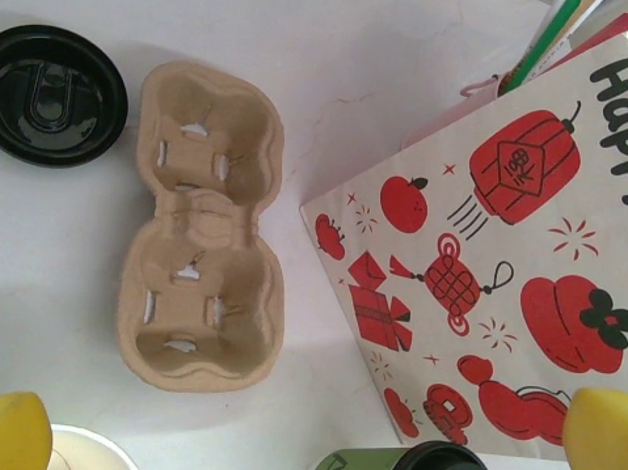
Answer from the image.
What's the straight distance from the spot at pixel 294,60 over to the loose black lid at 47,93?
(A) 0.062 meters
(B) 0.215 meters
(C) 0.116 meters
B

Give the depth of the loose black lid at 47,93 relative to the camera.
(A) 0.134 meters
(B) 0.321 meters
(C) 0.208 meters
B

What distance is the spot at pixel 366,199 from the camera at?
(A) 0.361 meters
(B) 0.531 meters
A

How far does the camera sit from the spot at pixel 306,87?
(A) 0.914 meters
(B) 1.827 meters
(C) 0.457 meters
C

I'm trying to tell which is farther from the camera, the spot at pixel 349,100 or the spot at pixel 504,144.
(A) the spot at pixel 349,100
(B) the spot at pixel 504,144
A

